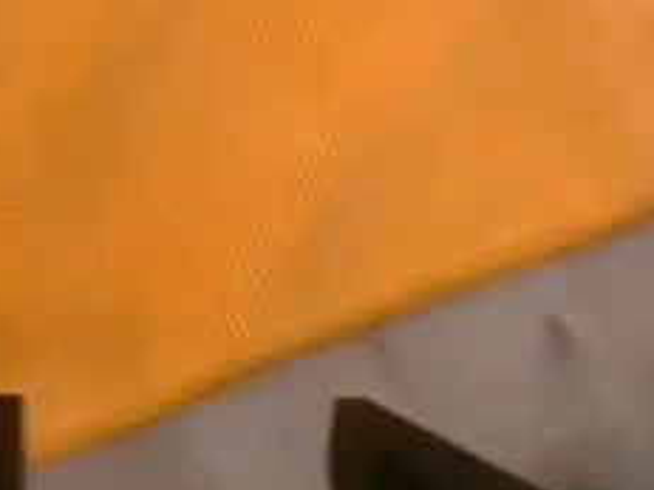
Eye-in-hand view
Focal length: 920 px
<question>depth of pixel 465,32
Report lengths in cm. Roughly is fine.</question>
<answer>~21 cm</answer>
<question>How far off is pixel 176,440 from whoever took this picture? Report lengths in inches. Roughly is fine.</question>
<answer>~8 in</answer>
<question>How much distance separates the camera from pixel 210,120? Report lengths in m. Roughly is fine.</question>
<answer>~0.20 m</answer>
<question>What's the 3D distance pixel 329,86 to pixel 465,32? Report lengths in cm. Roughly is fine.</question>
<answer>~3 cm</answer>
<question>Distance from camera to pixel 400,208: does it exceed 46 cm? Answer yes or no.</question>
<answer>no</answer>
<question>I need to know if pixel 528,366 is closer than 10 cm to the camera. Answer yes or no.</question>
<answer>no</answer>
